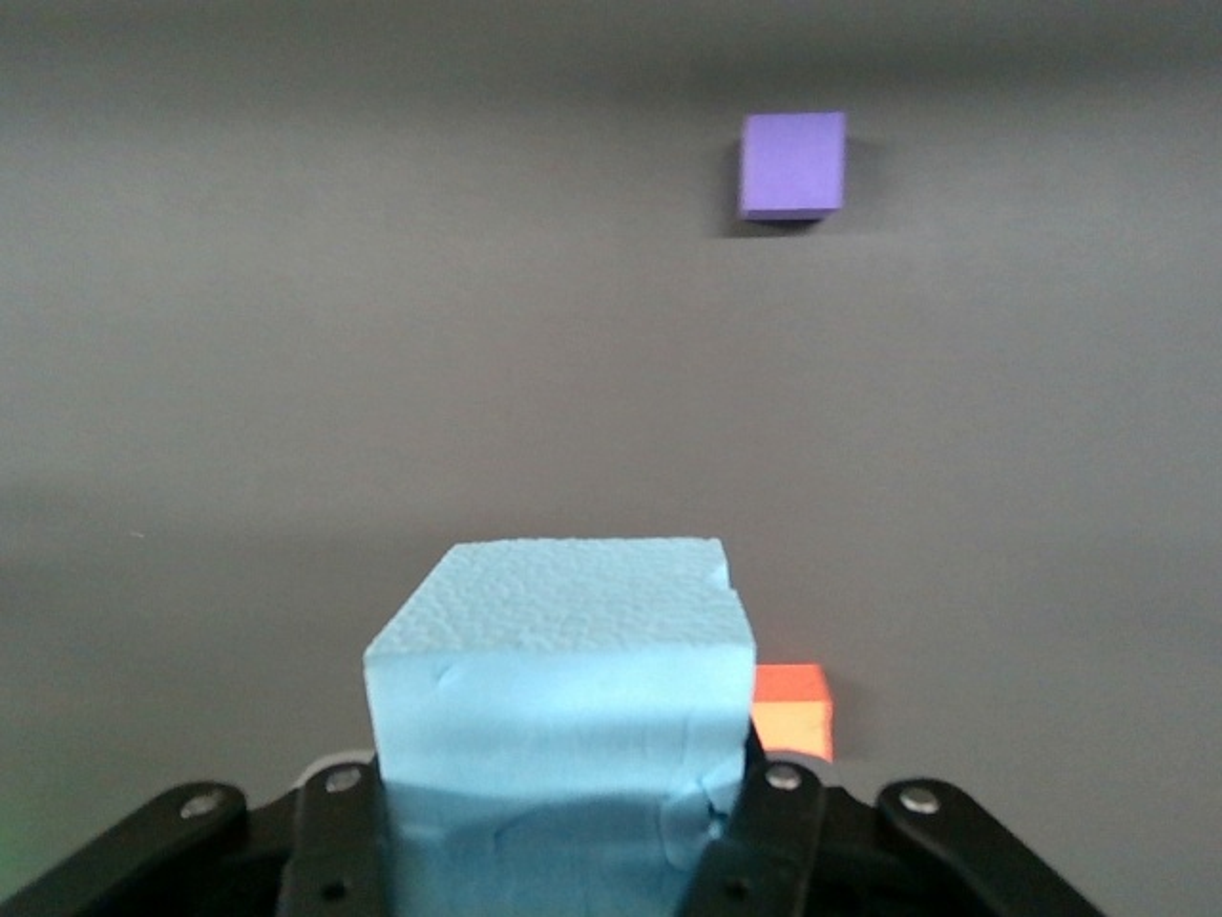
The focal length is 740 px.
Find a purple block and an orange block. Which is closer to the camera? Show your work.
Purple block: at (791, 151), depth ≈ 47.4 cm
Orange block: at (791, 711), depth ≈ 54.8 cm
Compare the depths: 47.4 < 54.8
Closer to the camera: purple block
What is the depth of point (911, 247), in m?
0.531
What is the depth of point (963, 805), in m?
0.105
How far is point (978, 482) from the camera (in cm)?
55.8
